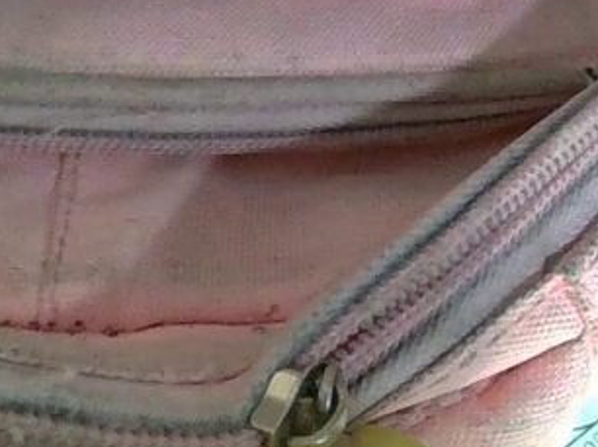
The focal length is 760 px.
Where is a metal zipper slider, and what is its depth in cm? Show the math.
Position in the image: (301, 410)
Edge pixels: (254, 429), (347, 405)
Apparent size = √((347 − 254)² + (429 − 405)²) = 96 px
Physical size ≈ 1.1 cm
Distance from the camera = focal length × physical size / apparent size = 760 × 1.1 / 96 = 8.7 cm
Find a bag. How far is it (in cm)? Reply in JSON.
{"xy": [180, 98], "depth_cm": 12.1}
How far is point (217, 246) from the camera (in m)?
0.122
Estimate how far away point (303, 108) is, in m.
0.126
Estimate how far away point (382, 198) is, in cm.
12.9
